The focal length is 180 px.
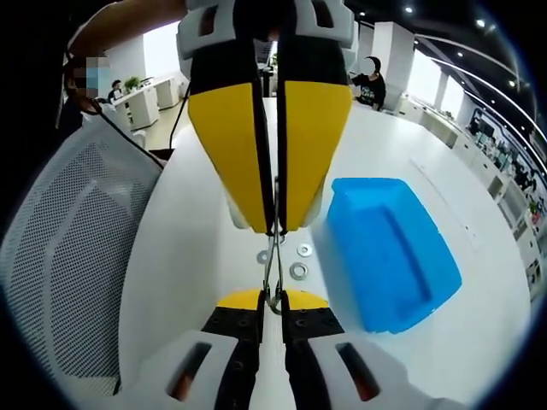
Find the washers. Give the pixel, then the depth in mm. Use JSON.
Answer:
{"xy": [297, 271], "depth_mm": 174}

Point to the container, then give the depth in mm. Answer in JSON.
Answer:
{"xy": [389, 247], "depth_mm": 192}

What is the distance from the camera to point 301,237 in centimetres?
20.2

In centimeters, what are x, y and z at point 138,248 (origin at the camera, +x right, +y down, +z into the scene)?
(-16.9, 4.9, 17.2)

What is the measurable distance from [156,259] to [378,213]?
11.49 inches

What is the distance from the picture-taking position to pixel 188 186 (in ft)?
0.824

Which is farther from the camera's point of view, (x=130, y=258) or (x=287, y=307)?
(x=130, y=258)

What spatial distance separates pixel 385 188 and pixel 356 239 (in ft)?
0.348

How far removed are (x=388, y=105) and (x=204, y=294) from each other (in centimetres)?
244.8

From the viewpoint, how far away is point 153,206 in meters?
0.220

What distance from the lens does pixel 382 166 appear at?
1.062 feet

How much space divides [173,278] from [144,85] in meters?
4.343

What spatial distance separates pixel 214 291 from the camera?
0.153m

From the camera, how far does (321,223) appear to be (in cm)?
21.7

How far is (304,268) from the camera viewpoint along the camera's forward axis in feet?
0.577

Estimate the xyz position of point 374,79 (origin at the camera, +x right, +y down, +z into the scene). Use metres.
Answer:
(1.128, -1.467, 1.423)

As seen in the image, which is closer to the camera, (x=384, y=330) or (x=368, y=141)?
(x=384, y=330)

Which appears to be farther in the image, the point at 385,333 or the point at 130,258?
the point at 130,258

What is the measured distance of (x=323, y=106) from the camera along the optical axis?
0.045m
